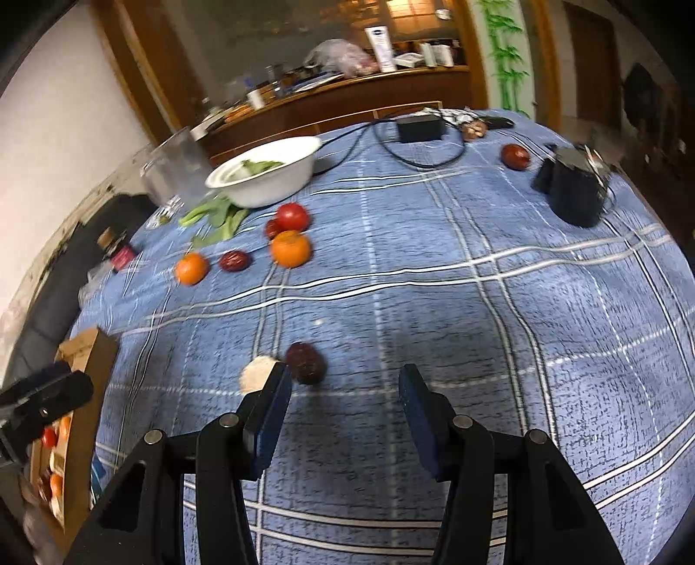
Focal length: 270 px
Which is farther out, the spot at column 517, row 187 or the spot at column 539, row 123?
The spot at column 539, row 123 lies farther out.
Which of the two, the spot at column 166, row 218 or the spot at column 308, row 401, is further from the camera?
the spot at column 166, row 218
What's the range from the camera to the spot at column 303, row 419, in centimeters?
13.6 cm, roughly.
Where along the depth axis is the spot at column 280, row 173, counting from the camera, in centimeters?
Approximately 26.0 cm.
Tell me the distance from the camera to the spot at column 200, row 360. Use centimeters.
Around 18.5 cm.
